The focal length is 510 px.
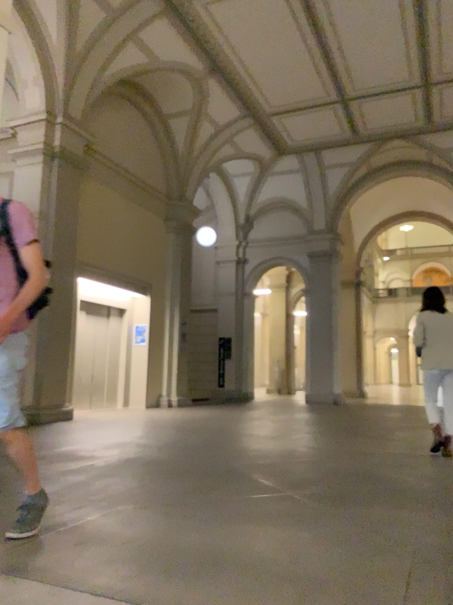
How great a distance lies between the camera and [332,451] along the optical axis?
15.6ft

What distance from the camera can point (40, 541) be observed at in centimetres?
232

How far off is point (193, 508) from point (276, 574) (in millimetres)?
975

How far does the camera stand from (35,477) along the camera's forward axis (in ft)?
8.19

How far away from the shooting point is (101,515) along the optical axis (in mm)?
2717

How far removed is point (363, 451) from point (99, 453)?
2414 millimetres

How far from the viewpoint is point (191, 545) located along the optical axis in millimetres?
2285

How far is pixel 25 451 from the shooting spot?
2389 millimetres

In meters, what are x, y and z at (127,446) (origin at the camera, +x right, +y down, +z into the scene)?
(-0.94, 1.37, 4.79)

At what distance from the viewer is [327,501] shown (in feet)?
10.2

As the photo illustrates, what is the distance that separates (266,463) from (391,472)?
0.99 m

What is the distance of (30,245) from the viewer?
2324mm

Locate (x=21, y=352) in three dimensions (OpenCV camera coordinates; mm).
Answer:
(-923, 230, 2273)

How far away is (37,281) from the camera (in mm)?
2348

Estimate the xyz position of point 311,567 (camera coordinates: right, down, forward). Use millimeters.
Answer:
(343, 1087, 2076)
